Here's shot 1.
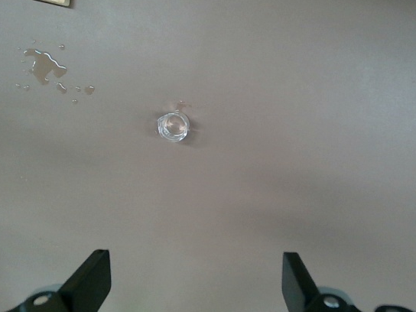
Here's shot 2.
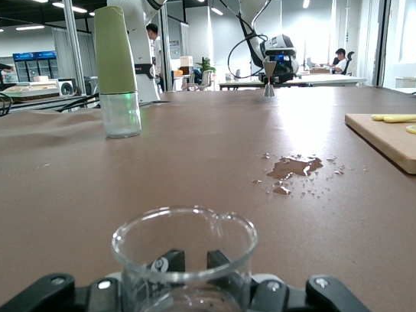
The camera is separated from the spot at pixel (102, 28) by 21 inches.
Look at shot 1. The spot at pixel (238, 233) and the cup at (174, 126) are 10 inches apart.
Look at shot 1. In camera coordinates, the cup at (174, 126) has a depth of 22 inches.
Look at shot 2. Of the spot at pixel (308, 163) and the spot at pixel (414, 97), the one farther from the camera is the spot at pixel (414, 97).
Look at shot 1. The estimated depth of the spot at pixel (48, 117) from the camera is 22 inches.
